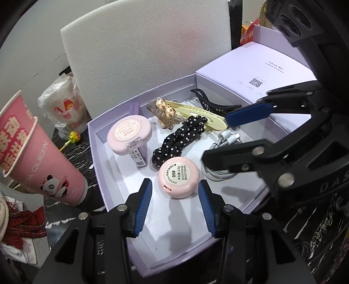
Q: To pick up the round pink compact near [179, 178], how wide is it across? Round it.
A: 2 in
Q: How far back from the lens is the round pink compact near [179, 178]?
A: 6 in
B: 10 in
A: A
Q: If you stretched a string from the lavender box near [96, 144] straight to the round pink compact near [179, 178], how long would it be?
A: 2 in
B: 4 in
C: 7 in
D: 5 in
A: D
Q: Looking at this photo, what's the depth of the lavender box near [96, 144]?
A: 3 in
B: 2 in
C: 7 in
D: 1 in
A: C
